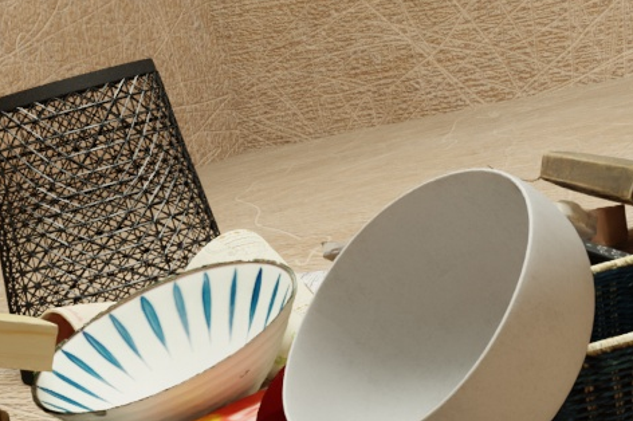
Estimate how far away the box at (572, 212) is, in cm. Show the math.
Edges: (321, 248), (623, 250)
Actual size ≈ 24.8 cm
Apparent size = √((623 − 321)² + (250 − 248)²) = 302 px
Focal length ≈ 1230 px
Depth = focal length × actual size / apparent size = 1230 × 24.8 / 302 = 101.0 cm
